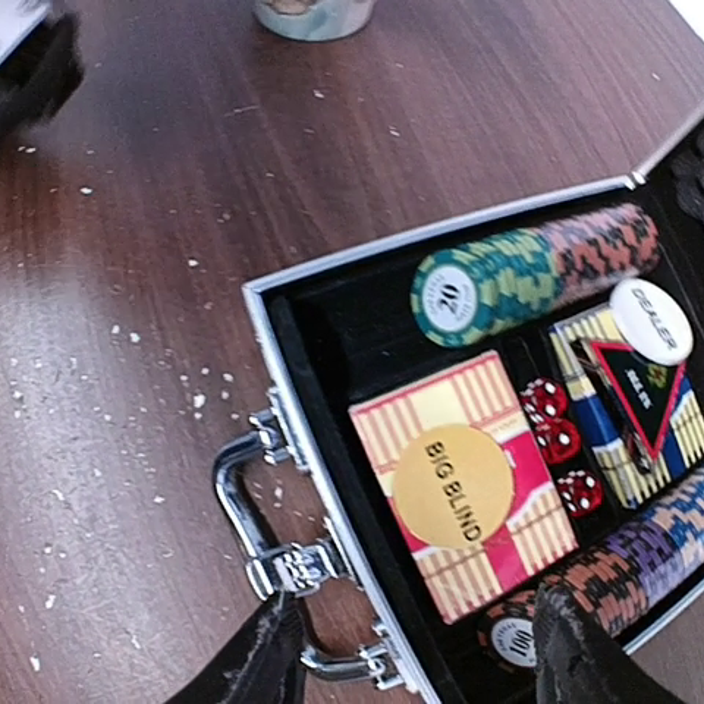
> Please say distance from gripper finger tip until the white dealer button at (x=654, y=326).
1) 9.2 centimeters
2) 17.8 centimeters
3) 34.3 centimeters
2) 17.8 centimeters
